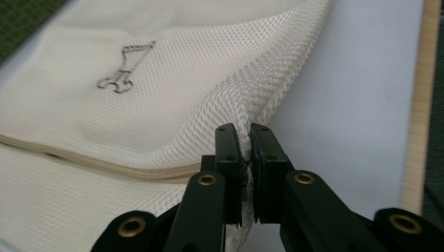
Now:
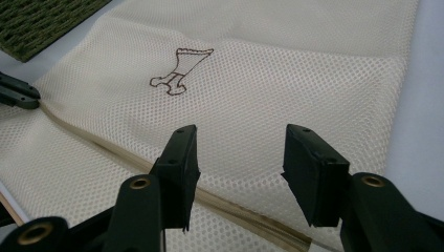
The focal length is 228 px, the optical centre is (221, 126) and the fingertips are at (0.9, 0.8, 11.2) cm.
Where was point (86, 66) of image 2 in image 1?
[36, 81]
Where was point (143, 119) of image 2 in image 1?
[94, 122]
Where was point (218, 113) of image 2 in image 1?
[164, 102]
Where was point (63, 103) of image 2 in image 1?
[14, 121]
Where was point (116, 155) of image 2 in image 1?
[72, 161]
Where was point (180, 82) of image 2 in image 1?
[127, 79]
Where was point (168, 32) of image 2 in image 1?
[112, 32]
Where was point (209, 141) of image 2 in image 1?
[157, 128]
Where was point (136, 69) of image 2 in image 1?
[85, 75]
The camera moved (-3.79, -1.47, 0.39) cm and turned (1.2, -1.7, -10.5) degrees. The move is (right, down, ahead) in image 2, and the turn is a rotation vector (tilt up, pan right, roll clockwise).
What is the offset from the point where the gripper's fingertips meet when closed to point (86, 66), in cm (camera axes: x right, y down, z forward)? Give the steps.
In image 1: (36, 81)
Lens distortion: small
With the camera's turn undone = (36, 81) rotated by (-1.2, 1.7, 10.5) degrees = (58, 55)
Parallax in x = 58 - 86 = -28 px
Pixels from centre = 58 - 221 = -163 px
Depth = (focal length * move right - pixels from centre * move ahead) / parallax = (228 * (-3.79) - (-163) * 0.39) / (-28) = (-864.12 - (-63.57)) / (-28) = -800.55 / (-28) = 28.6 cm
Right of the camera ~ -17.1 cm
Down from the camera ~ -7.6 cm
Offset = (right, down, depth) - fingertips = (-17.1, -7.6, 28.6) - (0.9, 0.8, 11.2) = (-18.0, -8.4, 17.4) cm
Would the fingertips close on that exact spot? no
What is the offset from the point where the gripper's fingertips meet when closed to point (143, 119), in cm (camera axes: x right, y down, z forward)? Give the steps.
In image 1: (94, 122)
Lens distortion: small
With the camera's turn undone = (94, 122) rotated by (-1.2, 1.7, 10.5) degrees = (105, 105)
Parallax in x = 105 - 143 = -38 px
Pixels from centre = 105 - 221 = -116 px
Depth = (focal length * move right - pixels from centre * move ahead) / parallax = (228 * (-3.79) - (-116) * 0.39) / (-38) = (-864.12 - (-45.24)) / (-38) = -818.88 / (-38) = 21.5 cm
Right of the camera = (x - centre x) * depth / focal length = (143 - 221) * 21.5 / 228 = -7.4 cm
Down from the camera = (y - centre y) * depth / focal length = (119 - 126) * 21.5 / 228 = -0.7 cm
Offset = (right, down, depth) - fingertips = (-7.4, -0.7, 21.5) - (0.9, 0.8, 11.2) = (-8.3, -1.5, 10.3) cm
Would the fingertips close on that exact spot? no
